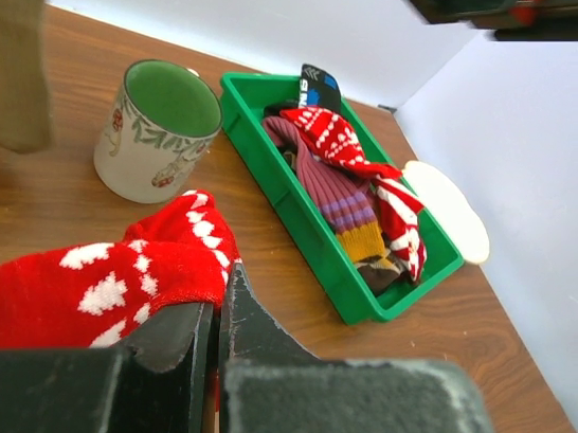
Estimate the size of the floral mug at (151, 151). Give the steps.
Real size ≈ 14.7 cm
Edges: (132, 200), (185, 68)
Size in the image = √((185 - 132)² + (200 - 68)²) = 142 px
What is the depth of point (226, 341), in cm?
8.0
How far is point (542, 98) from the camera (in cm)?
73.4
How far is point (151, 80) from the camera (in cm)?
41.2
